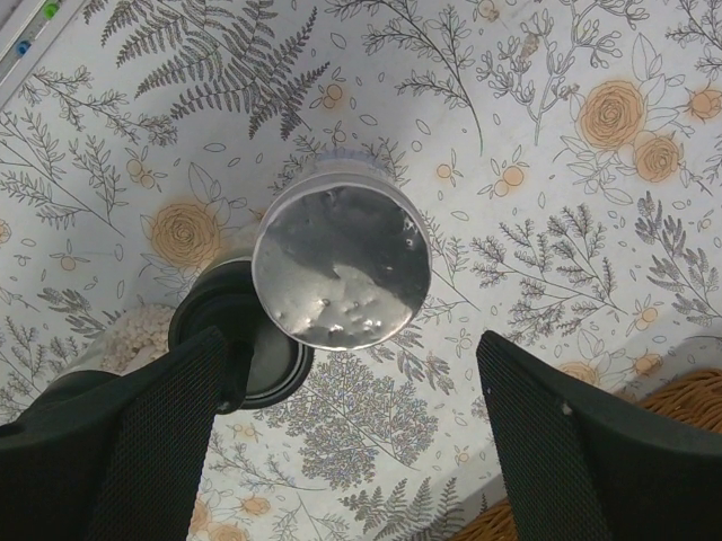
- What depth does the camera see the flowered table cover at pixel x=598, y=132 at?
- 28.6 centimeters.
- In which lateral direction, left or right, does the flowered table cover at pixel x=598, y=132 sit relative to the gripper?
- Right.
